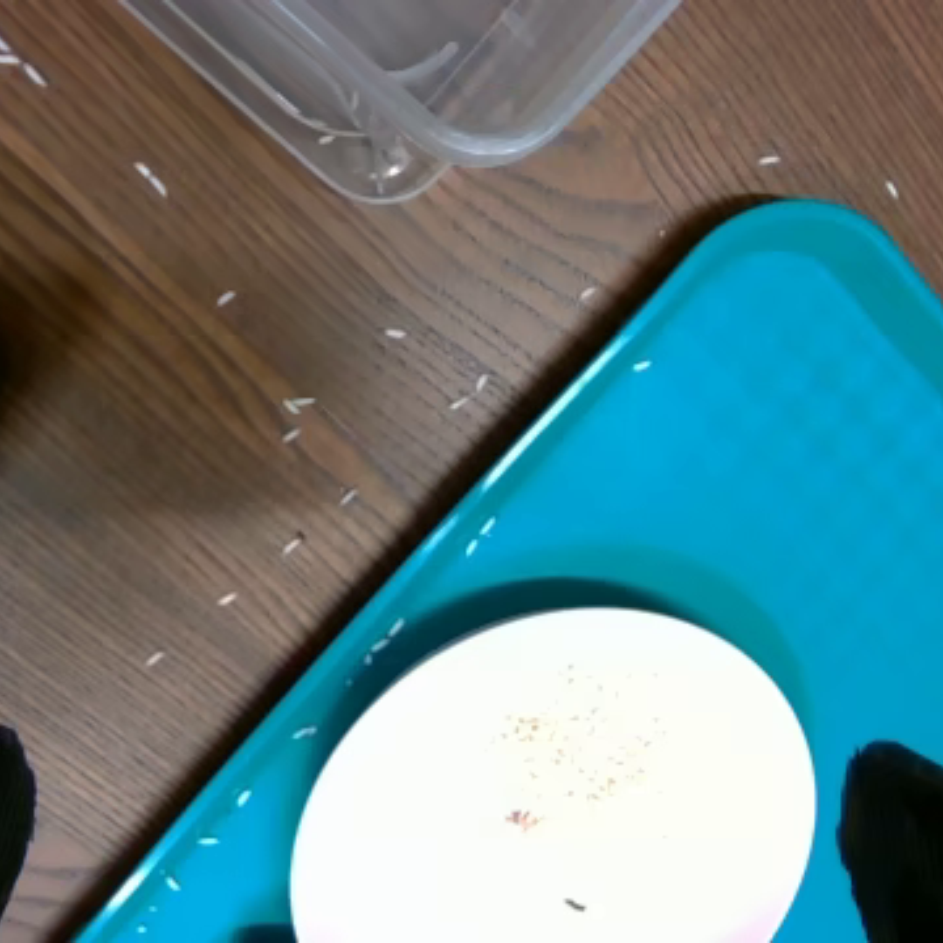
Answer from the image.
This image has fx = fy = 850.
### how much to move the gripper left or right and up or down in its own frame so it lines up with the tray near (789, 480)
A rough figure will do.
It's 122 millimeters right and 60 millimeters down in the gripper's frame.

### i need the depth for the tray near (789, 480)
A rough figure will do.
The depth is 296 millimeters.

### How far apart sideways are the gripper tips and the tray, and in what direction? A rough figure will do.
Estimate: 122 millimeters right.

